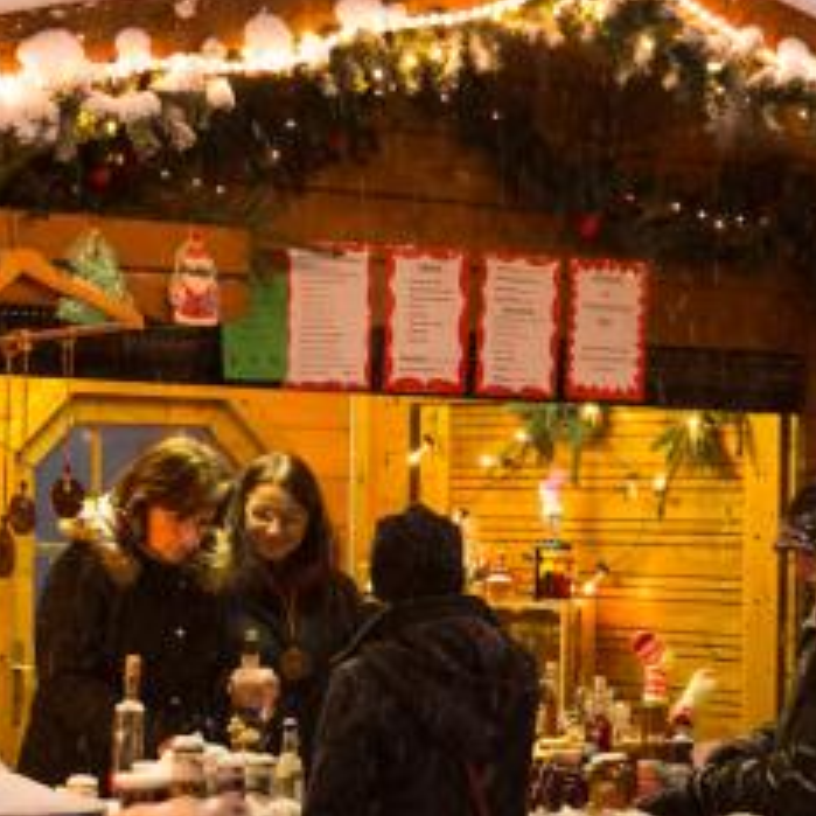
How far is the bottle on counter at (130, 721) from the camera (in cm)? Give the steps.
Edges: (130, 654), (126, 776)
Actual span ≈ 32.0 cm
Span in the image = √((130 - 126)² + (776 - 654)²) = 122 px
Focal length ≈ 3120 px
Depth = focal length · actual span / span in the image = 3120 · 32.0 / 122 = 818.4 cm
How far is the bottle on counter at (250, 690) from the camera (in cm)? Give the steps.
Edges: (253, 630), (248, 751)
Actual span ≈ 32.9 cm
Span in the image = √((253 - 248)² + (751 - 630)²) = 121 px
Depth = focal length · actual span / span in the image = 3120 · 32.9 / 121 = 848.3 cm
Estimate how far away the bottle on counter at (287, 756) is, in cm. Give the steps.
Edges: (292, 719), (285, 800)
Actual span ≈ 21.3 cm
Span in the image = √((292 - 285)² + (800 - 719)²) = 81 px
Depth = focal length · actual span / span in the image = 3120 · 21.3 / 81 = 820.4 cm
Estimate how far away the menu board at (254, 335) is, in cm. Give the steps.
Edges: (263, 273), (263, 386)
Actual span ≈ 29.1 cm
Span in the image = 386 - 273 = 113 px
Depth = focal length · actual span / span in the image = 3120 · 29.1 / 113 = 803.5 cm
